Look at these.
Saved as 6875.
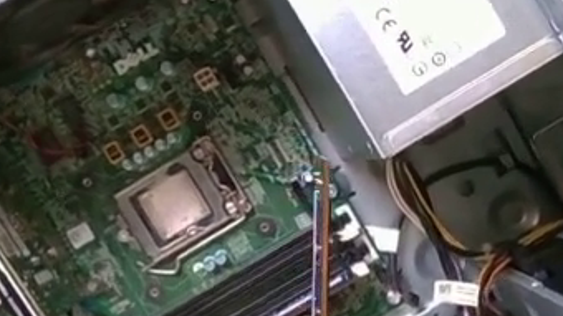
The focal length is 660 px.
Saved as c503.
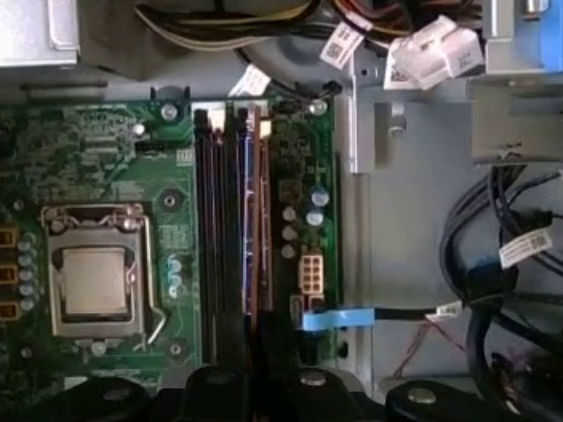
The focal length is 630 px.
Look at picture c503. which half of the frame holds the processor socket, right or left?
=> left
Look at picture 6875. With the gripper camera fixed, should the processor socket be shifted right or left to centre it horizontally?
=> right
